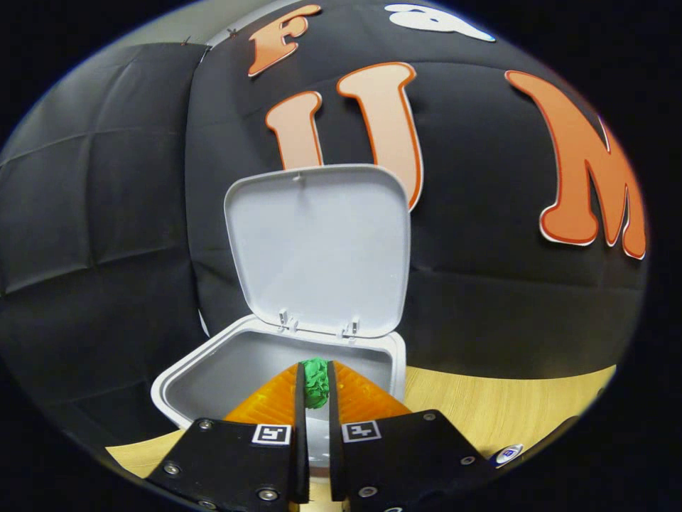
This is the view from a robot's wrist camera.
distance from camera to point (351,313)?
In camera coordinates, point (351,313) has a depth of 27.0cm.
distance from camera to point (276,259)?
In camera coordinates, point (276,259) has a depth of 27.3cm.
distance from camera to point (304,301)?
In camera coordinates, point (304,301) has a depth of 28.3cm.
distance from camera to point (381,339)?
In camera coordinates, point (381,339) has a depth of 25.4cm.
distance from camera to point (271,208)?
In camera coordinates, point (271,208) has a depth of 24.9cm.
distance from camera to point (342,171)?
In camera coordinates, point (342,171) has a depth of 21.2cm.
